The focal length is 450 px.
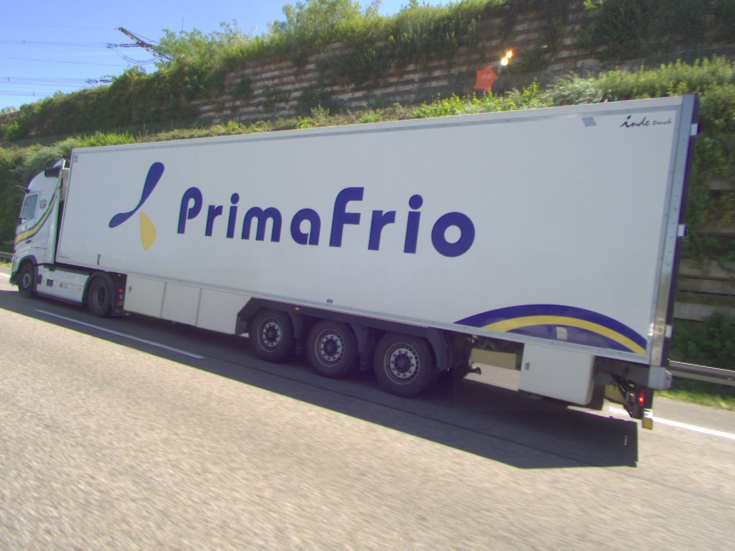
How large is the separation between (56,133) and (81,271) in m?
44.5

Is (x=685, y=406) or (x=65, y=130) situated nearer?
(x=685, y=406)

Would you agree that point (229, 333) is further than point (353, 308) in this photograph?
Yes

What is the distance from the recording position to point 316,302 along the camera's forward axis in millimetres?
7439

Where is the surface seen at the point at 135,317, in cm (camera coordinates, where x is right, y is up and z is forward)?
(-518, -91, 1008)

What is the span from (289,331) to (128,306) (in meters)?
5.01

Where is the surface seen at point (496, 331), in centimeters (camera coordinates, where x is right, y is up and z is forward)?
(168, -71, 587)

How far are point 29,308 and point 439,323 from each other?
10206 mm

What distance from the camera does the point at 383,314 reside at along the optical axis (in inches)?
266

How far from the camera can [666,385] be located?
543 centimetres

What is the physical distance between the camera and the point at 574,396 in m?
5.39

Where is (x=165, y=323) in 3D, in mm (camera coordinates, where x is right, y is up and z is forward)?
(-5021, -1163, 11233)

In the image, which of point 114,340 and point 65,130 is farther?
point 65,130

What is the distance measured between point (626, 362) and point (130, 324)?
9807 millimetres

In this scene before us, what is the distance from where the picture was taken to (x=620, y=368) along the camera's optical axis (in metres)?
5.41

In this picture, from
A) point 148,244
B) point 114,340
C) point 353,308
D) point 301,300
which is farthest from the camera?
point 148,244

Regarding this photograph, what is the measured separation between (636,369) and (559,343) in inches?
40.1

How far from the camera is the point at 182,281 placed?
30.3 feet

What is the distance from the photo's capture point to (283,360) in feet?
27.4

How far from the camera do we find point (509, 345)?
20.6 ft

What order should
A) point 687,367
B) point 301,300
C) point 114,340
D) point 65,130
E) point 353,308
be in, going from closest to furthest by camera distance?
point 687,367, point 353,308, point 301,300, point 114,340, point 65,130

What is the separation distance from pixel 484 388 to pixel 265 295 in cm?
420

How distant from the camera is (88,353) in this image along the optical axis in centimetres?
674
